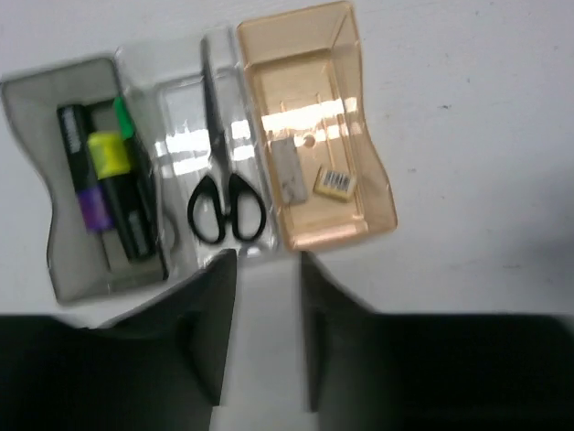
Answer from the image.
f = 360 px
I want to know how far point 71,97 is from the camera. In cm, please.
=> 27.8 centimeters.
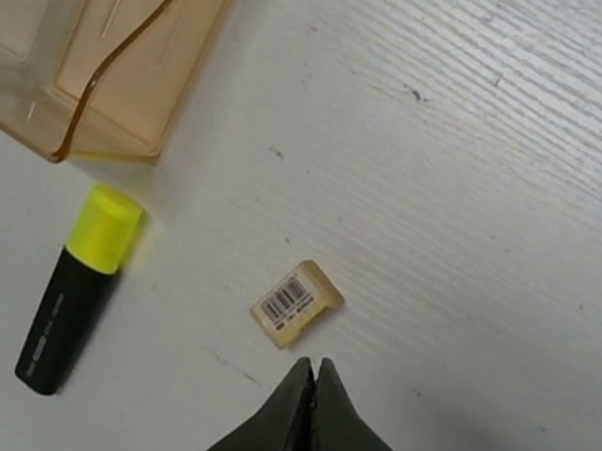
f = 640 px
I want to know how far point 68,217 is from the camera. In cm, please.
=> 31.4 centimeters.
